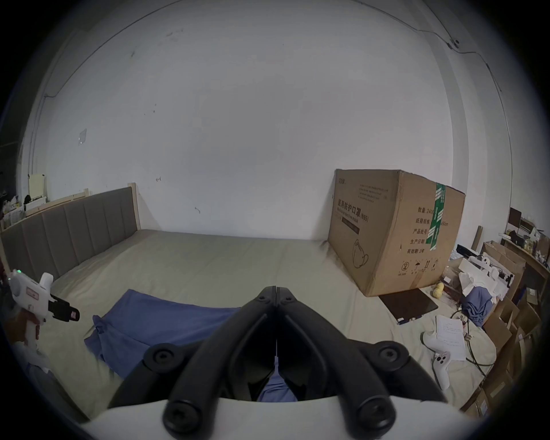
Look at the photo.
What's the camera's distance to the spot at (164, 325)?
35 cm

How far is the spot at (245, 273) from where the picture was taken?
68 cm

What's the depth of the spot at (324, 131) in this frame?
92 cm

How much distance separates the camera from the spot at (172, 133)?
90 cm

